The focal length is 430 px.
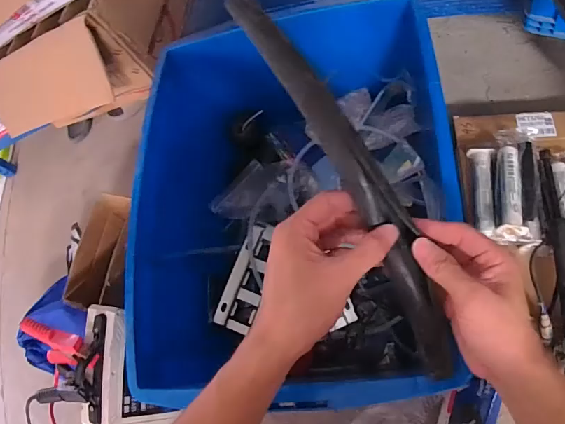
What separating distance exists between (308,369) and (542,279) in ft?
1.343

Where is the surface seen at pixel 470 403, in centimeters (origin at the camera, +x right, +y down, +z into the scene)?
(26.5, 28.2, 54.5)

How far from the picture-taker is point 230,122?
798mm

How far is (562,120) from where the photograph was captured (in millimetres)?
664

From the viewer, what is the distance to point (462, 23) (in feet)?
2.885

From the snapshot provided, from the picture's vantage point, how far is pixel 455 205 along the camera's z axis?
17.52 inches

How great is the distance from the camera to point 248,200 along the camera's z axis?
2.552ft

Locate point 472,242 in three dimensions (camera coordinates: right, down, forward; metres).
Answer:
(0.153, 0.023, 0.325)

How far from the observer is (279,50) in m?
0.334

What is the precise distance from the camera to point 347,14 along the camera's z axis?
0.602 metres

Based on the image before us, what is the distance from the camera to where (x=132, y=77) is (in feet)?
2.436

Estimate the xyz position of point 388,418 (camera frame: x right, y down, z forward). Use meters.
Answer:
(0.147, 0.311, 0.584)

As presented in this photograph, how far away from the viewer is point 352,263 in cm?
32.3
